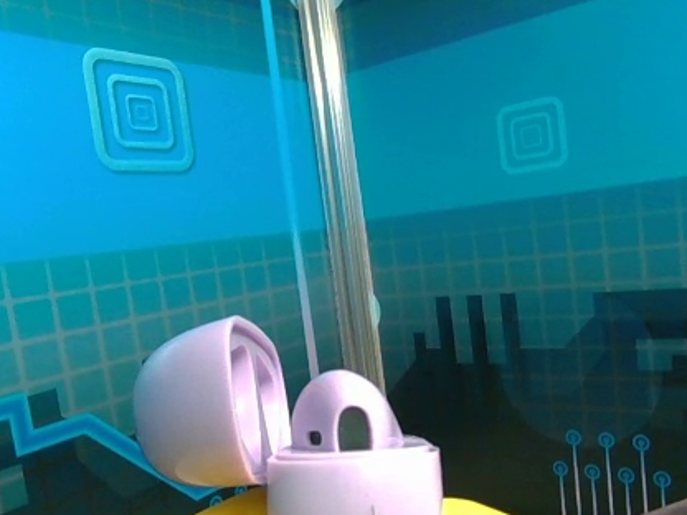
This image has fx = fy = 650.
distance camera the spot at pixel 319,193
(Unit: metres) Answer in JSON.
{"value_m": 0.850}
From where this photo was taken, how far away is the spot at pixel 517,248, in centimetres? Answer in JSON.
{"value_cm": 73.5}
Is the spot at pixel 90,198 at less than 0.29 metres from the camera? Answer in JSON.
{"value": false}
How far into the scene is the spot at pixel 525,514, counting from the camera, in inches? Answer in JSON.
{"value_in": 29.8}
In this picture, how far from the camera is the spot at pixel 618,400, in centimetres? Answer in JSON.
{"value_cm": 68.2}
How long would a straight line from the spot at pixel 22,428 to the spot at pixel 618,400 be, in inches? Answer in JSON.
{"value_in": 23.0}
